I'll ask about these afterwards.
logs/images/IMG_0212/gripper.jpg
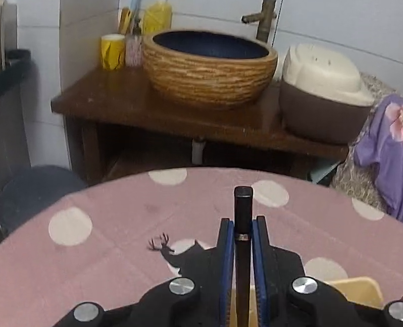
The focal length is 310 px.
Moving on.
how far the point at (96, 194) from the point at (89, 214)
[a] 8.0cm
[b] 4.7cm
b
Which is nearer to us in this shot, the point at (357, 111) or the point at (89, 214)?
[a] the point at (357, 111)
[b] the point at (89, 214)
b
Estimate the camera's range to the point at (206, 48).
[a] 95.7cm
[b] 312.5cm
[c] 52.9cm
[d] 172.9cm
a
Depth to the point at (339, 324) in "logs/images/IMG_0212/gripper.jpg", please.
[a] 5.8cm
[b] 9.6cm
a
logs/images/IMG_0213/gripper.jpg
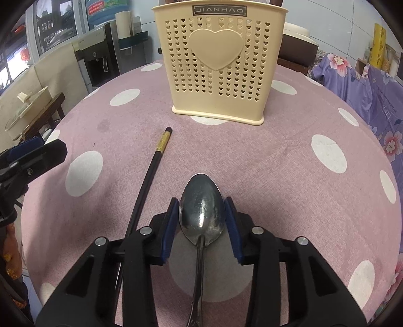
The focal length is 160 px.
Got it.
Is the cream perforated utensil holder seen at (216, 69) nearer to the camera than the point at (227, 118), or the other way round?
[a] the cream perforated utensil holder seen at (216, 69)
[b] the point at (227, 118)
a
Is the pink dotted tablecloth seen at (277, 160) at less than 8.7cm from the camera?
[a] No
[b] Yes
a
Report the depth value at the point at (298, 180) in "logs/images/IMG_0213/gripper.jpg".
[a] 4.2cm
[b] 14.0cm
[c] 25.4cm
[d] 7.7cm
b
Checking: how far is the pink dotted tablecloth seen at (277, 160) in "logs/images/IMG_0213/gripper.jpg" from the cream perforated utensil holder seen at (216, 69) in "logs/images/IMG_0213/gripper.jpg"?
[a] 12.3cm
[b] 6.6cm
a
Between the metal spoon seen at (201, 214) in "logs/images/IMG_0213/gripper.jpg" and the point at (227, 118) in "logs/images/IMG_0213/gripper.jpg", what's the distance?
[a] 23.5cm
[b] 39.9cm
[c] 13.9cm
c
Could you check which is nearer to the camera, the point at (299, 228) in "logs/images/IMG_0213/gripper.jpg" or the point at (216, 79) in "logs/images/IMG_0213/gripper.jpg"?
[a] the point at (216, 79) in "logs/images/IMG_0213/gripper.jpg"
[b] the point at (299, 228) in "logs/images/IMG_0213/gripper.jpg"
b
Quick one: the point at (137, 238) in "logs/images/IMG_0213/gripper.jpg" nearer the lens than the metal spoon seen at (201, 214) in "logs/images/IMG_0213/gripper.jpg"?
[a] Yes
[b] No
a
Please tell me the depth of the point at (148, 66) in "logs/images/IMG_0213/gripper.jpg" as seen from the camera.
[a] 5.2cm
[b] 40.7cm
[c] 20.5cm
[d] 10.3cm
b
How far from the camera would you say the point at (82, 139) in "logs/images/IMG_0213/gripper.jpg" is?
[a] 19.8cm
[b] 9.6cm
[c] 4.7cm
a
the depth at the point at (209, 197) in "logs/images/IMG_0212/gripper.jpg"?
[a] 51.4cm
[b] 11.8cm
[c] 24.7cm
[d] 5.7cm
a
